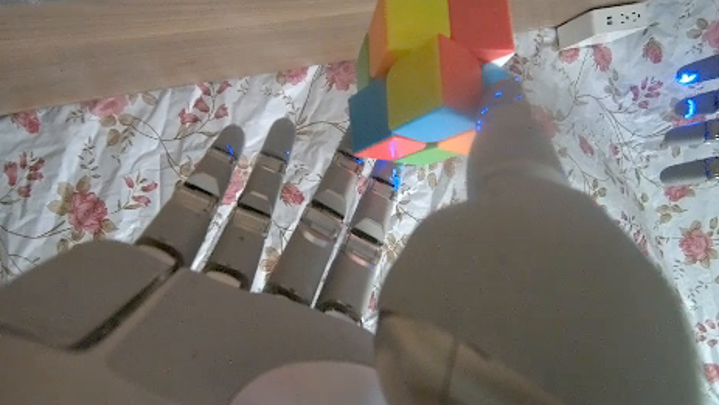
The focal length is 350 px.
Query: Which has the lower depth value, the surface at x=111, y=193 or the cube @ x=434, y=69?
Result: The cube @ x=434, y=69
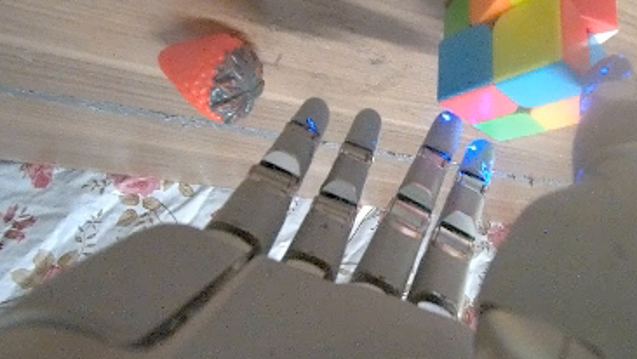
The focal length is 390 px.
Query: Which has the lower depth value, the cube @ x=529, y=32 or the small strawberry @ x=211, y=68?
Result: The cube
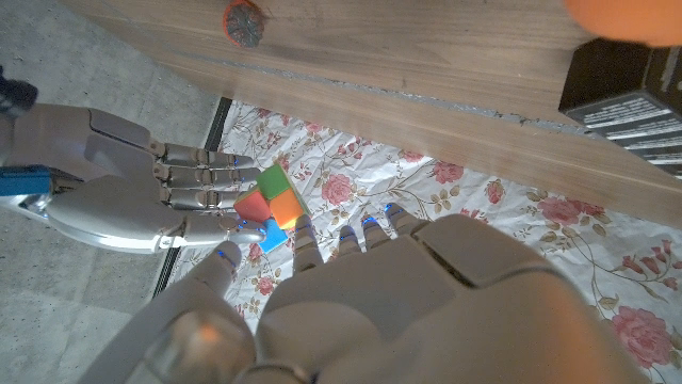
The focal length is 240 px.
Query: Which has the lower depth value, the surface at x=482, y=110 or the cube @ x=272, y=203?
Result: The cube @ x=272, y=203
